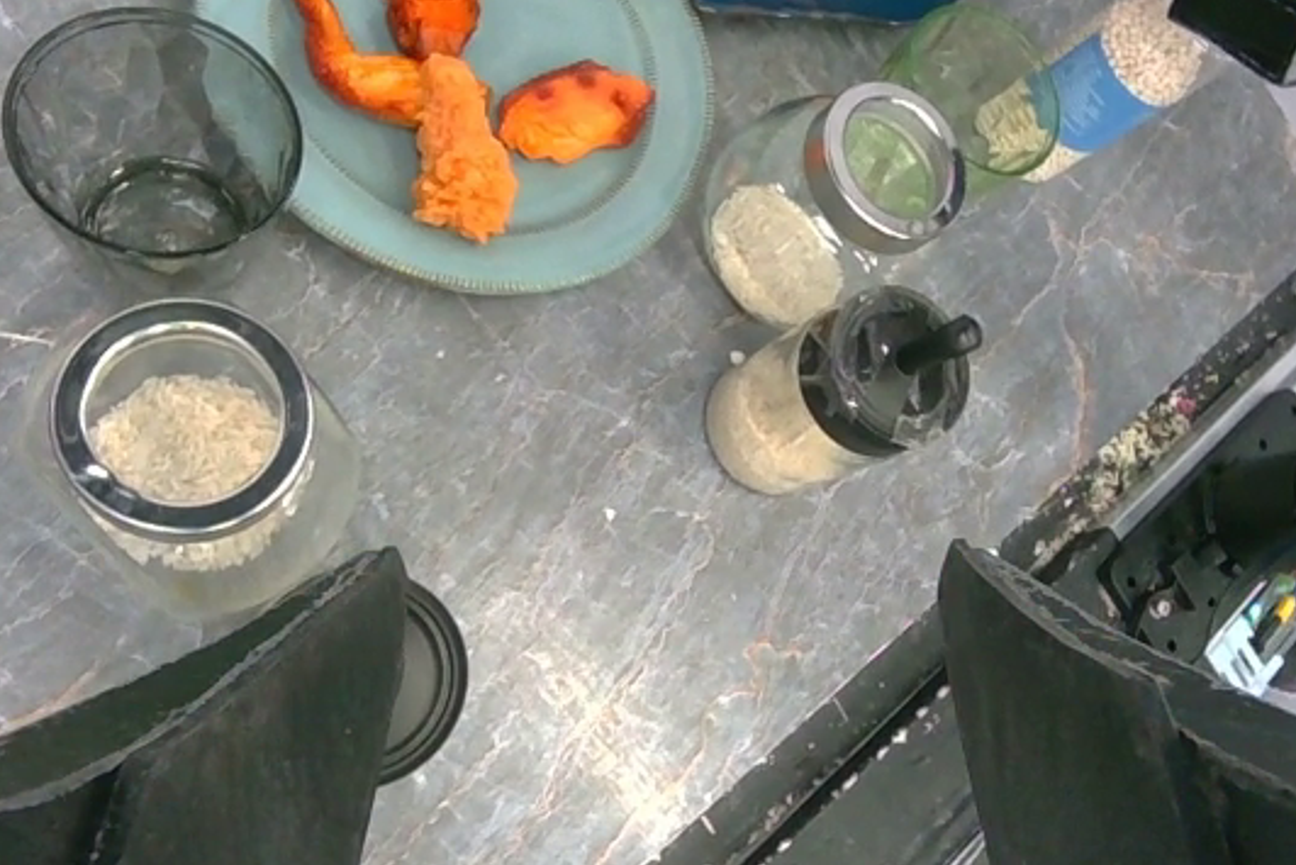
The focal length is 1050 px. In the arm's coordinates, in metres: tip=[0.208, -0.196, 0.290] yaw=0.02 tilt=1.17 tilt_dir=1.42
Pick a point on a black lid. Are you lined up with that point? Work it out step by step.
Black lid: pixel (437, 651)
Going straight down, the gripper lands at: (454, 647)
Offset right in the image ≈ -0.005 m
Offset up in the image ≈ -0.001 m
Image right, in the arm's axes = (cos(yaw), sin(yaw)) = (cos(0.02), sin(0.02)) = (1.000, 0.020)
Image up, in the arm's axes = (-sin(yaw), cos(yaw)) = (-0.020, 1.000)
Move = offset right × image right + offset up × image up = -0.005 × (1.000, 0.020) + (-0.001) × (-0.020, 1.000) = (-0.005, -0.001) m
New position = tip + move = (0.208, -0.196) + (-0.005, -0.001) = (0.203, -0.197) m
Distance to move = √((-0.005)² + (-0.001)²) = 0.005 m
Lined up (within 0.02 m)? 0.005 < 0.02, so yes
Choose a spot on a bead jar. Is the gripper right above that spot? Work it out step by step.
Bead jar: pixel (846, 395)
Going straight down, the gripper lands at: (454, 647)
Offset right in the image ≈ 0.136 m
Offset up in the image ≈ 0.092 m
Image right, in the arm's axes = (cos(yaw), sin(yaw)) = (cos(0.02), sin(0.02)) = (1.000, 0.020)
Image up, in the arm's axes = (-sin(yaw), cos(yaw)) = (-0.020, 1.000)
Move = offset right × image right + offset up × image up = 0.136 × (1.000, 0.020) + 0.092 × (-0.020, 1.000) = (0.134, 0.095) m
New position = tip + move = (0.208, -0.196) + (0.134, 0.095) = (0.342, -0.101) m
Distance to move = √(0.134² + 0.095²) = 0.164 m
Lined up (within 0.02 m)? 0.164 ≥ 0.02, so no
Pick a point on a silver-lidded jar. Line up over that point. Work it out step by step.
Silver-lidded jar: pixel (193, 444)
Going straight down, the gripper lands at: (454, 647)
Offset right in the image ≈ -0.076 m
Offset up in the image ≈ 0.058 m
Image right, in the arm's axes = (cos(yaw), sin(yaw)) = (cos(0.02), sin(0.02)) = (1.000, 0.020)
Image up, in the arm's axes = (-sin(yaw), cos(yaw)) = (-0.020, 1.000)
Move = offset right × image right + offset up × image up = -0.076 × (1.000, 0.020) + 0.058 × (-0.020, 1.000) = (-0.077, 0.056) m
New position = tip + move = (0.208, -0.196) + (-0.077, 0.056) = (0.131, -0.140) m
Distance to move = √((-0.077)² + 0.056²) = 0.095 m
Lined up before moving (within 0.02 m)? 0.095 ≥ 0.02, so no
